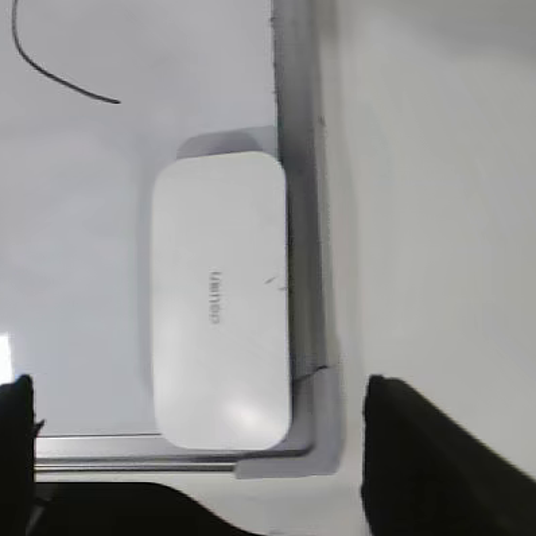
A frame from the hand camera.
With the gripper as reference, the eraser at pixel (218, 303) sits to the right.
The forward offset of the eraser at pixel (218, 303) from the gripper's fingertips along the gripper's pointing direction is 6.5 in.
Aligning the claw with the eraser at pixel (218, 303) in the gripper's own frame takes 0.5 in right and 2.2 in down.
